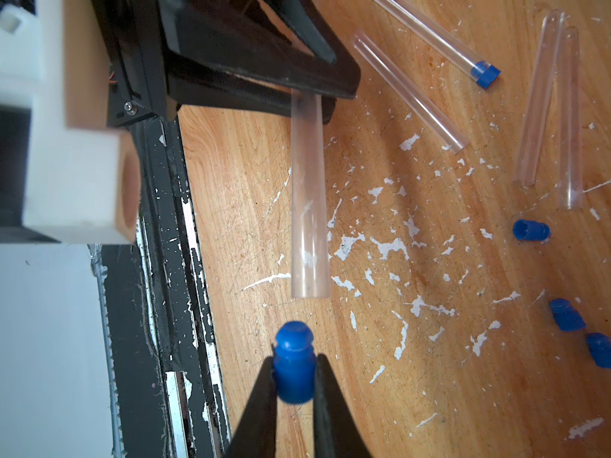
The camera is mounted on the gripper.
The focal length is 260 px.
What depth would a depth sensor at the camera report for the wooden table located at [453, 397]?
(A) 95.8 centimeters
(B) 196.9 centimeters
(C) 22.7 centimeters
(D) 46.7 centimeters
C
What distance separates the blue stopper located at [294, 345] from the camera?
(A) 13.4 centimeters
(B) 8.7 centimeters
B
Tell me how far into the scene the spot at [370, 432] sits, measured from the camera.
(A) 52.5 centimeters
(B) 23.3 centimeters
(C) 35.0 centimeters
B
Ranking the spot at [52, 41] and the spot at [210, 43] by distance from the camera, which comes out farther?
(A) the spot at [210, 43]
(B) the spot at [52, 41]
A
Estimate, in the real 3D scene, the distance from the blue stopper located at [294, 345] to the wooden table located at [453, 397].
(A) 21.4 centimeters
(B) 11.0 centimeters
A
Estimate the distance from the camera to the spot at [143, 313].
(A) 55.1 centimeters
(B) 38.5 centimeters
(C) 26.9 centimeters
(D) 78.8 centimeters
C
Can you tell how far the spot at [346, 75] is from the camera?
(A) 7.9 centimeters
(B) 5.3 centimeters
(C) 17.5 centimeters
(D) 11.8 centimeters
D
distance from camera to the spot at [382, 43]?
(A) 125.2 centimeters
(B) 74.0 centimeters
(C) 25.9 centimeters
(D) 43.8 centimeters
C
